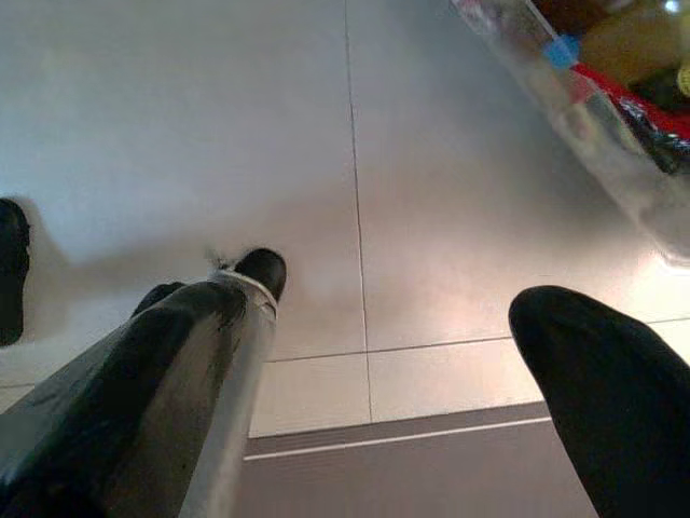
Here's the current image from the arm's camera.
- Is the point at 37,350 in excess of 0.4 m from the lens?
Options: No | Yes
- Yes
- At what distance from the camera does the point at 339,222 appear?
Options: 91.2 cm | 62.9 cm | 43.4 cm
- 62.9 cm
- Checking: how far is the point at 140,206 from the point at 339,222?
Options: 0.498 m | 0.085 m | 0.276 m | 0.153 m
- 0.276 m
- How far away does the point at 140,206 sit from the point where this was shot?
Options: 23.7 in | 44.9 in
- 23.7 in
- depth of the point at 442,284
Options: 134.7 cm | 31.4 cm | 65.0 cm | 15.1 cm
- 65.0 cm
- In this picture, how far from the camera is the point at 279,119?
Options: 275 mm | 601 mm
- 601 mm
